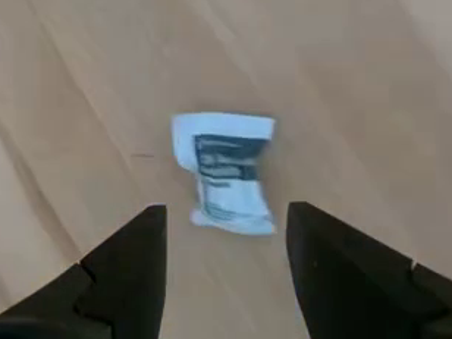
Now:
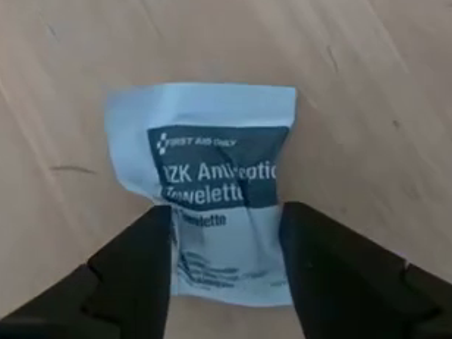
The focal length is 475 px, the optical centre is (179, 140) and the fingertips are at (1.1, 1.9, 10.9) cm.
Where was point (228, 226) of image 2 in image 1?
[231, 189]
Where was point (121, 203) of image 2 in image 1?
[169, 173]
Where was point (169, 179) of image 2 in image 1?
[202, 162]
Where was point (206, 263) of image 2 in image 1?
[219, 207]
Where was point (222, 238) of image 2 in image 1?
[227, 194]
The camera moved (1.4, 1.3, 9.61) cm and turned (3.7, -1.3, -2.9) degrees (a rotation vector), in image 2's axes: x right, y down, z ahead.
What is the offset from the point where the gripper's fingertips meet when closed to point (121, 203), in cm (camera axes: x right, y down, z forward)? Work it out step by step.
In image 1: (169, 173)
Lens distortion: small
With the camera's turn undone = (169, 173) rotated by (-3.7, 1.3, 2.9) degrees = (177, 204)
Disparity in x = 177 - 121 = 56 px
Pixels from centre = 177 - 179 = -2 px
Depth = (focal length · move right - pixels from centre · move ahead) / disparity = (475 · 1.4 - (-2) · 9.61) / 56 = (665 - (-19.22)) / 56 = 684.22 / 56 = 12.2 cm
Right of the camera = (x - centre x) · depth / focal length = (121 - 179) · 12.2 / 475 = -1.5 cm
Down from the camera = (y - centre y) · depth / focal length = (203 - 140) · 12.2 / 475 = 1.6 cm
Offset = (right, down, depth) - fingertips = (-1.5, 1.6, 12.2) - (1.1, 1.9, 10.9) = (-2.6, -0.3, 1.3) cm
Between the fingers? maybe
